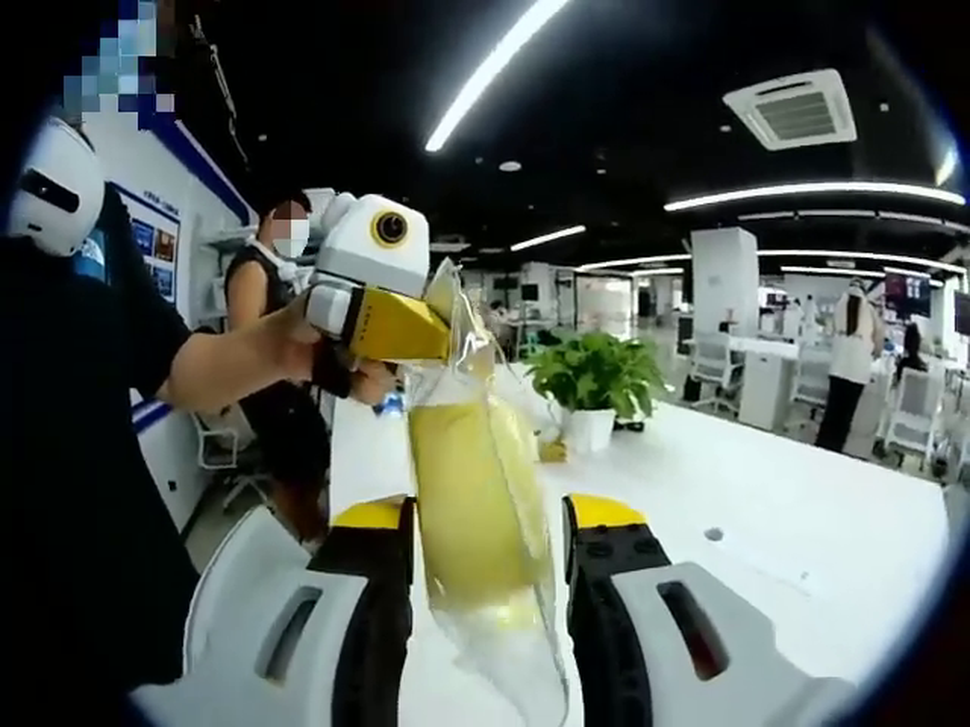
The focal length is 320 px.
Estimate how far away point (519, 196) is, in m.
3.916
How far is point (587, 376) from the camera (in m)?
0.707
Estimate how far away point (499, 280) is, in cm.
581.2
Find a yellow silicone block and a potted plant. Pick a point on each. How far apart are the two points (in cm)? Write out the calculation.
Yellow silicone block: at (470, 447), depth: about 8.9 cm
Potted plant: at (600, 377), depth: about 71.8 cm
Gap across the image: about 27.1 cm
Depth gap = 71.8 - 8.9 = 62.9 cm
Straight-line distance = sqrt(gap across the image^2 + depth gap^2) = sqrt(27.1^2 + 62.9^2) = 68.5 cm
